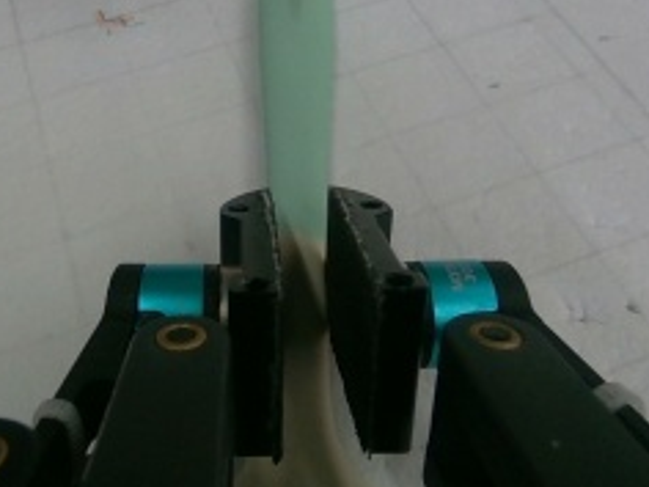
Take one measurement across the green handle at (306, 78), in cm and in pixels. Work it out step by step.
Actual size ~ 1.7 cm
Endpoints: (259, 78), (334, 78)
Size in the image = 334 - 259 = 75 px
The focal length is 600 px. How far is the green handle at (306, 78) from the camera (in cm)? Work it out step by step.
Distance = focal length * actual size / size in the image = 600 * 1.7 / 75 = 13.6 cm
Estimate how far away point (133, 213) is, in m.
0.12
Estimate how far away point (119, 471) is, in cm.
4.8
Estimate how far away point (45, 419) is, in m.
0.06
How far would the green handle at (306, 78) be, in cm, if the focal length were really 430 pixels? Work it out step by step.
Distance = focal length * actual size / size in the image = 430 * 1.7 / 75 = 9.7 cm
